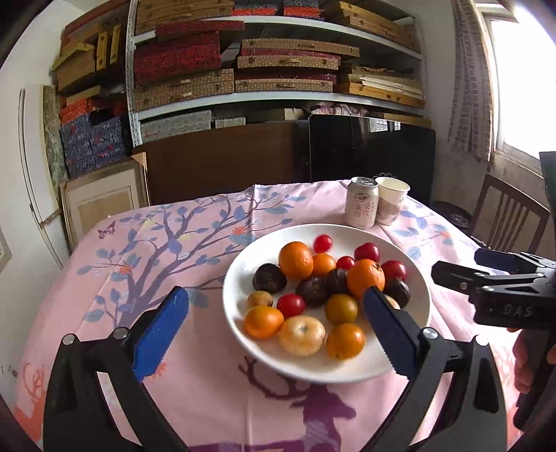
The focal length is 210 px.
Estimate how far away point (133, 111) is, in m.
0.80
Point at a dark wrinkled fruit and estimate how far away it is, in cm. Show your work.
Pixel: (269, 278)
Edges: (254, 274), (286, 282)
Apparent size = √((286 − 254)² + (282 − 274)²) = 33 px
Real size ≈ 4.1 cm
Depth = focal length × real size ÷ apparent size = 210 × 4.1 ÷ 33 = 26.1 cm
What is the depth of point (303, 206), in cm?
47.3
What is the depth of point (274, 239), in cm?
32.4
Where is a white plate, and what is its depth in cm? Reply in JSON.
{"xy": [317, 368], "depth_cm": 16.5}
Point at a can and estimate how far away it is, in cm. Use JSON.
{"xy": [361, 198], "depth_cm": 36.0}
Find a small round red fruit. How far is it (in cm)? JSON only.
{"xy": [290, 305], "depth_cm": 21.6}
